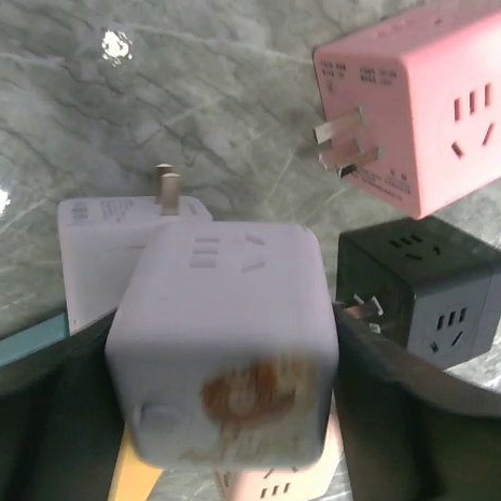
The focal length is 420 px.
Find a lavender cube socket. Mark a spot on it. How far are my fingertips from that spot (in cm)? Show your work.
Where the fingertips would meet: pixel (234, 311), depth ≈ 14.9 cm
Lavender cube socket: pixel (221, 335), depth ≈ 9.7 cm
Forward = object depth − fingertip depth = 9.7 − 14.9 = -5.2 cm
Right of the fingertips ≈ -0.1 cm
Down from the fingertips ≈ -0.1 cm
Straight-line distance = √(forward² + right² + down²) = √((-5.2)² + (-0.1)² + (-0.1)²) = 5.2 cm
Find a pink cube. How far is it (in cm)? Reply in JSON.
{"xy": [447, 102], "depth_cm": 13.5}
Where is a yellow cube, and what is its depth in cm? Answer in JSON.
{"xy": [139, 479], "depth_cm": 20.6}
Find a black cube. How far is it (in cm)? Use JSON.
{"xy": [426, 286], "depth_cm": 17.7}
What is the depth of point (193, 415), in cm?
10.4
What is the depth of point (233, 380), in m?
0.099
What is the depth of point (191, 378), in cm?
9.9
